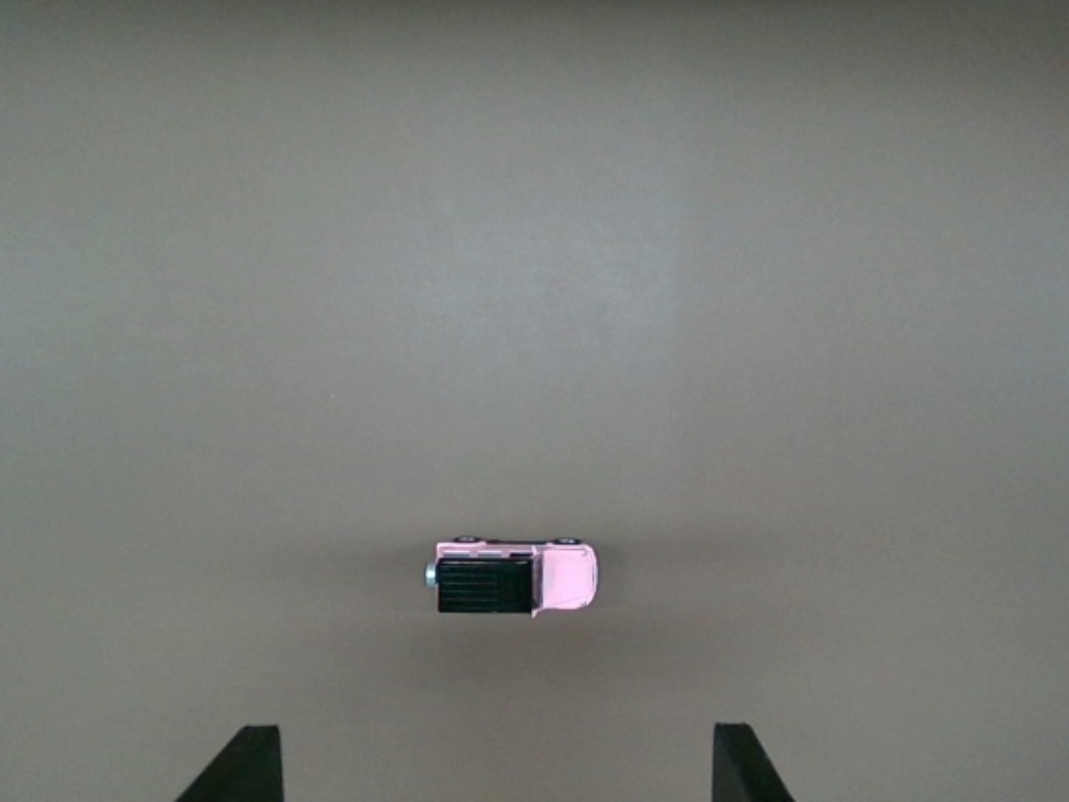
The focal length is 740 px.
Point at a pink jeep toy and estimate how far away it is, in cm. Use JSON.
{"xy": [477, 575], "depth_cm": 54.9}
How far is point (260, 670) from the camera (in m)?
0.606
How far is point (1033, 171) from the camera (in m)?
0.573
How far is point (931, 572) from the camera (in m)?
0.600
